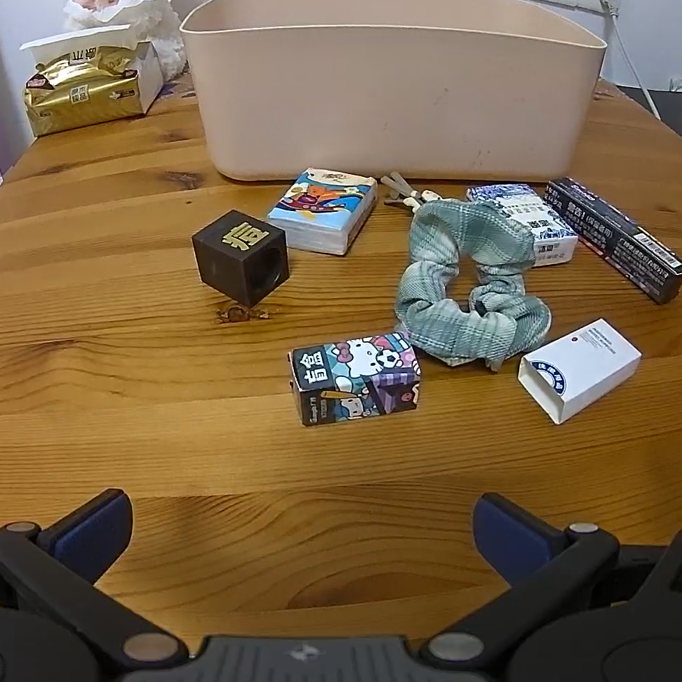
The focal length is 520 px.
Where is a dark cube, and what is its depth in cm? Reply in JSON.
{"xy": [239, 251], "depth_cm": 25.3}
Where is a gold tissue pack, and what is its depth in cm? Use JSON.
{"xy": [93, 84], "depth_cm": 44.5}
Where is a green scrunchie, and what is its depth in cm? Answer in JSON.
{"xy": [506, 323], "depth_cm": 21.8}
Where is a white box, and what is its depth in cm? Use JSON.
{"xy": [572, 370], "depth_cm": 21.4}
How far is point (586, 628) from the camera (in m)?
0.058
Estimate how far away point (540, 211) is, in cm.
28.5
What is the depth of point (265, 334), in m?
0.259
